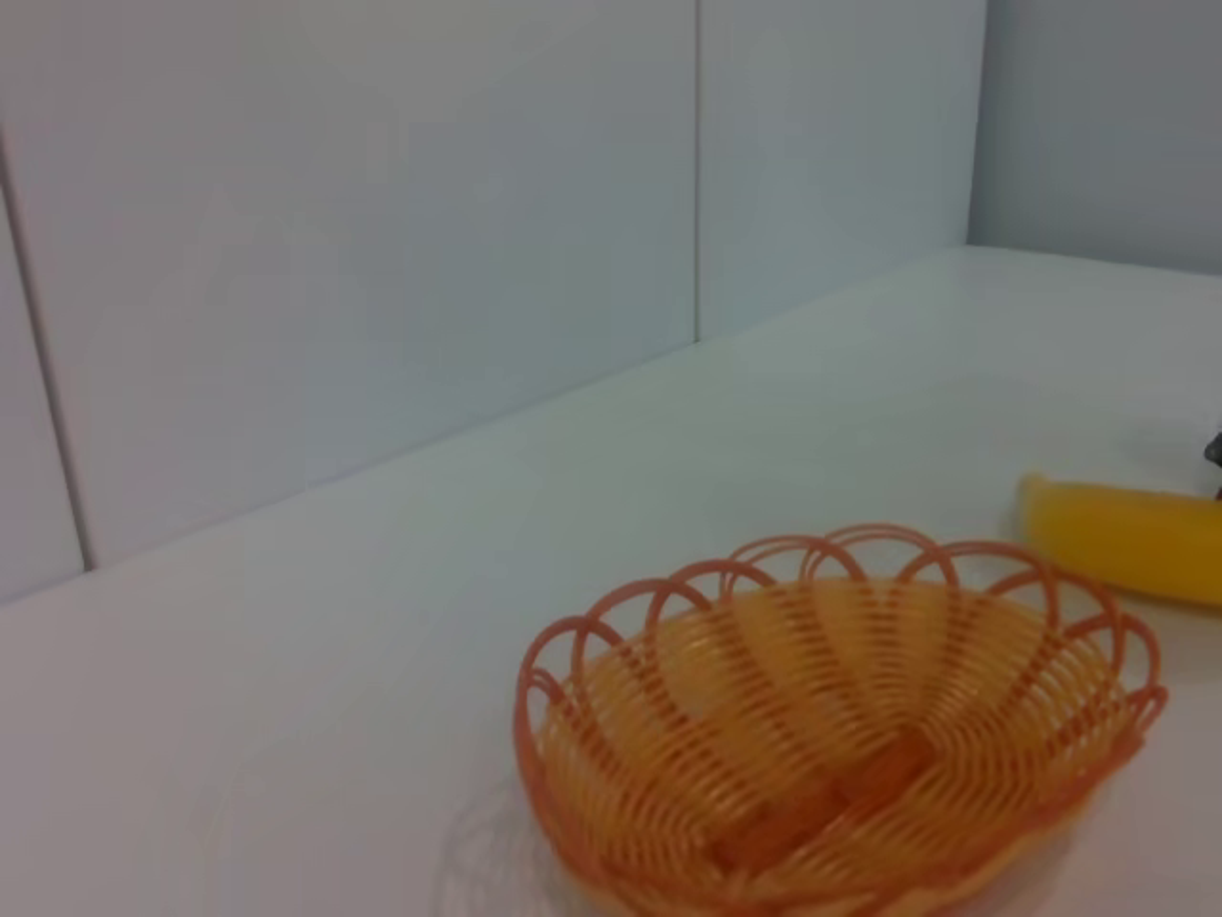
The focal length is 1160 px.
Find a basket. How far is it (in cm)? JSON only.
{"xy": [841, 767], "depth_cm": 31.6}
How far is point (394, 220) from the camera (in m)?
0.497
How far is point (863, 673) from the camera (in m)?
0.339
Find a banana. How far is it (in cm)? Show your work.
Position in the image: (1125, 539)
Edge pixels: (1115, 585), (1128, 489)
Span in the image = √((1128 − 1115)² + (585 − 489)²) = 97 px
True span ≈ 3.7 cm
Distance from the camera = focal length × true span / span in the image = 1160 × 3.7 / 97 = 44.2 cm
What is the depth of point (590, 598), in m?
0.422
